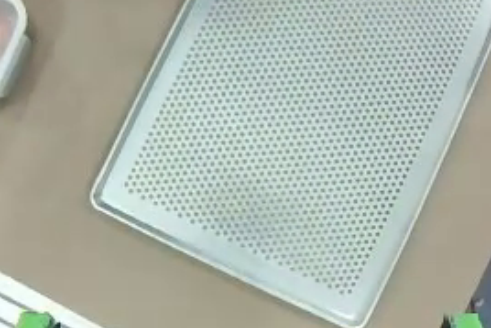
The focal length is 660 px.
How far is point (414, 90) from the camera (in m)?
0.67
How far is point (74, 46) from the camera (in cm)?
67.1
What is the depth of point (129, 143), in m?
0.67
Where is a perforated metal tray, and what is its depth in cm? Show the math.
Pixel: (301, 96)
Edges: (171, 28), (440, 162)
Size in pixels = sqrt((440 - 171)^2 + (162 - 28)^2) = 301 px
True size ≈ 30.9 cm
Depth = focal length * true size / size in pixels = 660 * 30.9 / 301 = 67.8 cm
